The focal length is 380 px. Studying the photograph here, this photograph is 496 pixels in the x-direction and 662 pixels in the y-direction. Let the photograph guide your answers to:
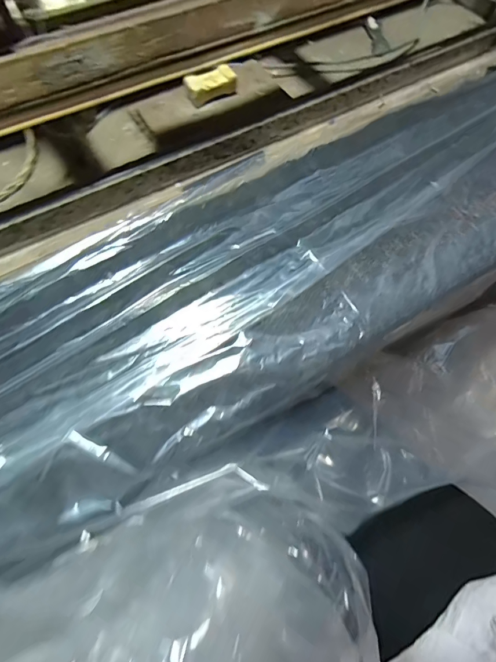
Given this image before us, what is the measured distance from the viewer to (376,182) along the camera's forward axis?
361 mm

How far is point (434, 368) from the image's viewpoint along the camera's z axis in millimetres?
369

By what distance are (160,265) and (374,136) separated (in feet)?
0.839

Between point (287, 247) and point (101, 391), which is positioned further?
point (287, 247)

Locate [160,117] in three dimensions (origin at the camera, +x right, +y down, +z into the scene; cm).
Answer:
(-8.5, -20.8, 36.7)

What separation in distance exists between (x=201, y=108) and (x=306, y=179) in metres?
0.127

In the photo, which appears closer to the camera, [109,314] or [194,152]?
[109,314]

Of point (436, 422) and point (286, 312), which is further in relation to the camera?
point (436, 422)

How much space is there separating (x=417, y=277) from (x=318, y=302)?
0.092m

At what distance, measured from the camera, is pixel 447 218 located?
1.152ft

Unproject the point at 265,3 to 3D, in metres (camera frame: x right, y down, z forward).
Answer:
(0.013, -0.248, 0.285)

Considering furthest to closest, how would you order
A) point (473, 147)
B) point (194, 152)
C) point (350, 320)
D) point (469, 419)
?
point (469, 419), point (473, 147), point (194, 152), point (350, 320)

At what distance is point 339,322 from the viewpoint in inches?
11.97

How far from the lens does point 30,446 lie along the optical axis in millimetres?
257

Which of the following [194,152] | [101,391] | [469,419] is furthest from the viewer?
[469,419]

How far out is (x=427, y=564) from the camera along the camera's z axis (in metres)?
0.391

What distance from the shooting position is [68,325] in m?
0.285

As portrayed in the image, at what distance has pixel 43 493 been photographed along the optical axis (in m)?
0.242

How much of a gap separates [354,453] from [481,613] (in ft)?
0.495

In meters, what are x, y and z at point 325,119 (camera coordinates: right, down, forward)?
(0.082, -0.223, 0.397)

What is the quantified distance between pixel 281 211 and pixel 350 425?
0.227 m

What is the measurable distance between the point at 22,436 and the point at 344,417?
288 millimetres

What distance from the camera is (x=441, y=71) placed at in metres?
0.428
